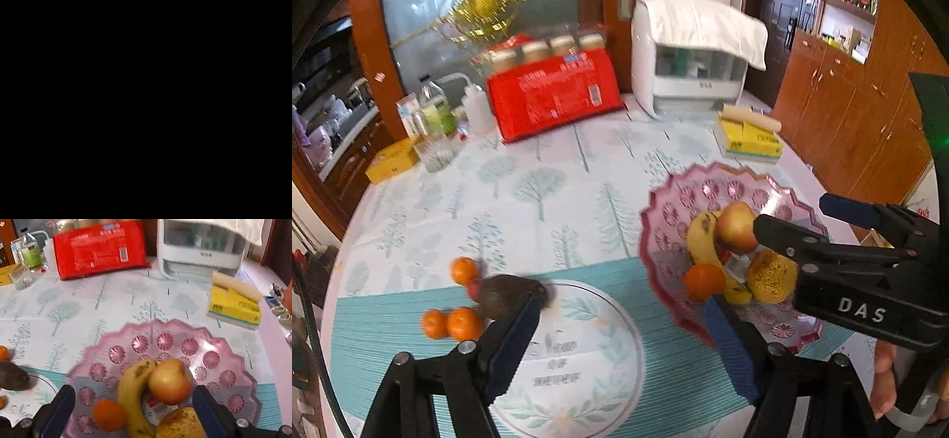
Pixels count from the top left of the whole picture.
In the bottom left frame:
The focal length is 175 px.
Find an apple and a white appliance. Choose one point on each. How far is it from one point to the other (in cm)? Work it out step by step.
Apple: pixel (170, 381), depth ≈ 22.7 cm
White appliance: pixel (204, 257), depth ≈ 40.4 cm
Offset across the image ≈ 31.1 cm
Depth offset = 40.4 − 22.7 = 17.7 cm
Distance = √(offset across the image² + depth offset²) = √(31.1² + 17.7²) = 35.8 cm
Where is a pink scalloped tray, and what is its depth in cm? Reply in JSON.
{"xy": [227, 354], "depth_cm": 25.2}
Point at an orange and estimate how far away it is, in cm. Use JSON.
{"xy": [109, 414], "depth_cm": 20.3}
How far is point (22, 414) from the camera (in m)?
0.258
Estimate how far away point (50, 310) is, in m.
0.438
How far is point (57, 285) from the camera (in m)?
0.519
